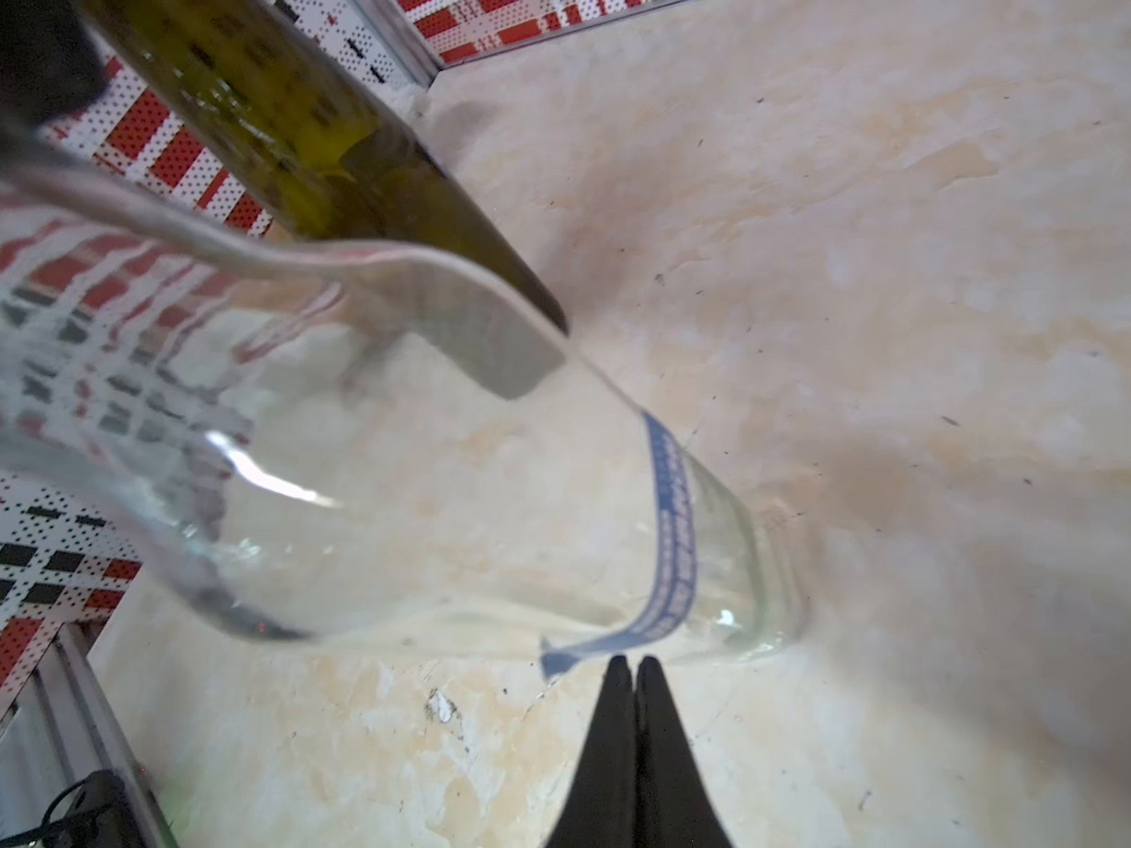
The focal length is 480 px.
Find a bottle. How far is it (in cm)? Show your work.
Pixel: (339, 169)
Edge pixels: (272, 214), (386, 106)
Size in the image = √((386 - 272)² + (214 - 106)²) = 157 px
Real size ≈ 6.6 cm
Depth = focal length · real size / size in the image = 480 · 6.6 / 157 = 20.2 cm
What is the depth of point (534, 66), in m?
0.513
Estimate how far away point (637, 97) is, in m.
0.408
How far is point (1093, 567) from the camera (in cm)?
17.3
